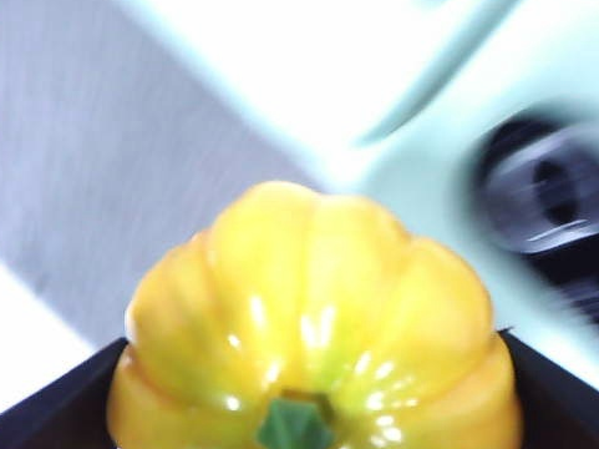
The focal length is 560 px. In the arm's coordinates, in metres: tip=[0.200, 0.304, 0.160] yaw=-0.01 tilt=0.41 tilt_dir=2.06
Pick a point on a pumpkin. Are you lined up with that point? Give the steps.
Pumpkin: at (314, 359)
Going straight down, the gripper lands at: (315, 354)
Error right in the picture ≈ 0.005 m
Error up in the picture ≈ 0.007 m
Picture right, in the arm's axes = (cos(yaw), sin(yaw)) = (cos(-0.01), sin(-0.01)) = (1.000, -0.010)
Picture up, in the arm's axes = (-sin(yaw), cos(yaw)) = (0.010, 1.000)
Move = error right · picture right + error up · picture up = 0.005 · (1.000, -0.010) + 0.007 · (0.010, 1.000) = (0.005, 0.007) m
Goal = tip + move = (0.200, 0.304) + (0.005, 0.007) = (0.205, 0.311) m
Distance to move = √(0.005² + 0.007²) = 0.009 m
Lined up (within 0.02 m)? 0.009 < 0.02, so yes
